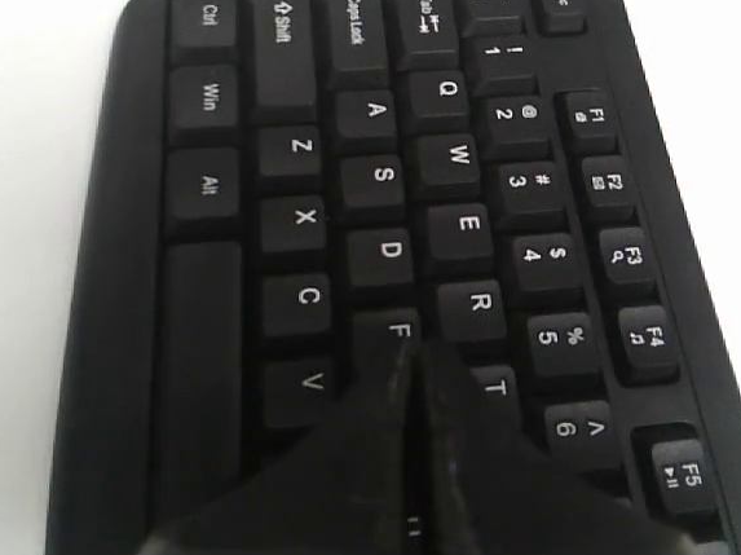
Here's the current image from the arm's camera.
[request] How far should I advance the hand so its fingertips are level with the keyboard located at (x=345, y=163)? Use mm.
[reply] 46 mm along the approach axis.
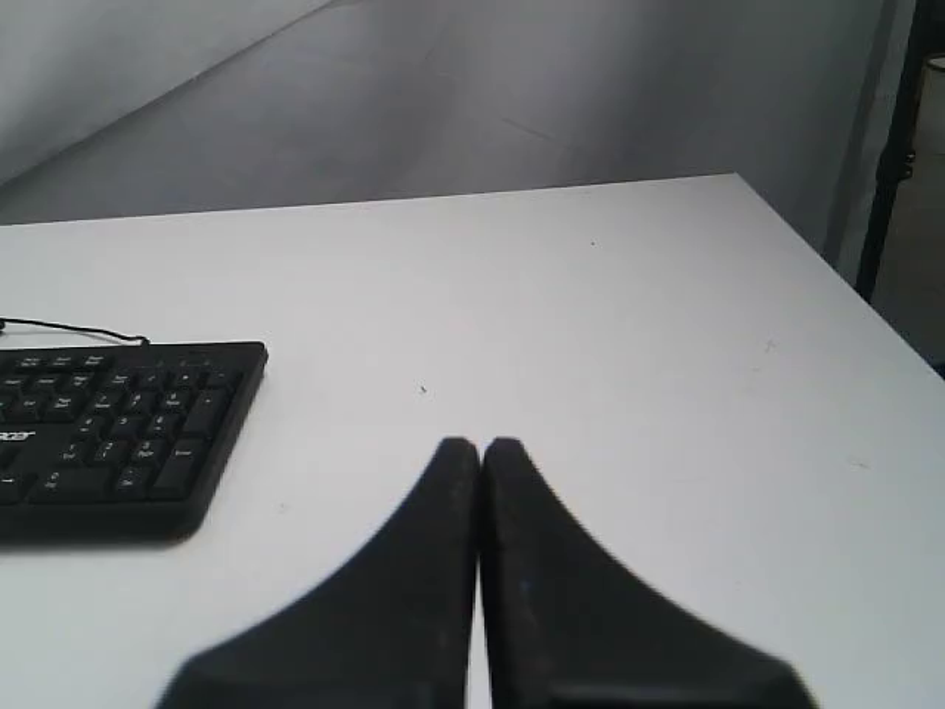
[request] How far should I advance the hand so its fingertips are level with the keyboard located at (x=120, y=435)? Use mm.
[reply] 240 mm along the approach axis.
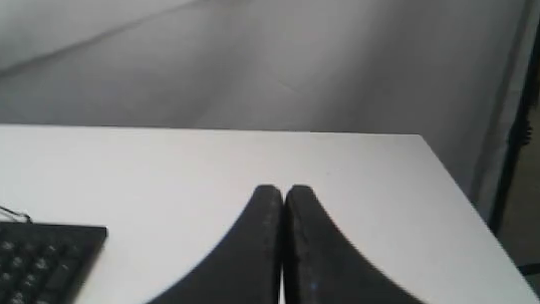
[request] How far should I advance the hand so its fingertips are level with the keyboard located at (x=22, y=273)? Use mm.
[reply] 234 mm along the approach axis.
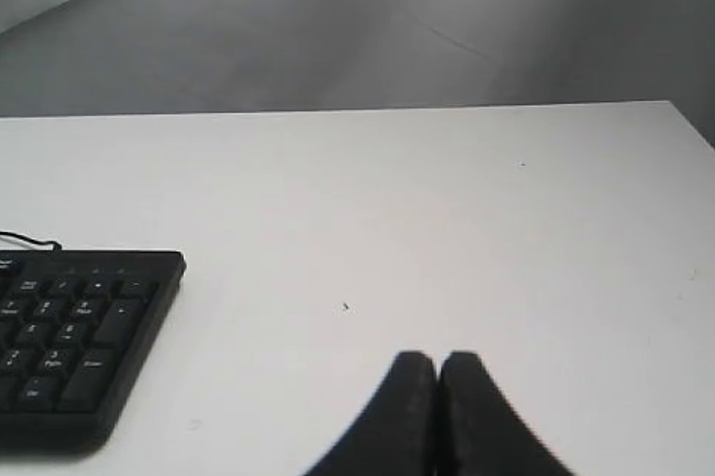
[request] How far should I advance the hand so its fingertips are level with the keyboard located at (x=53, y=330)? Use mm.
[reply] 245 mm along the approach axis.
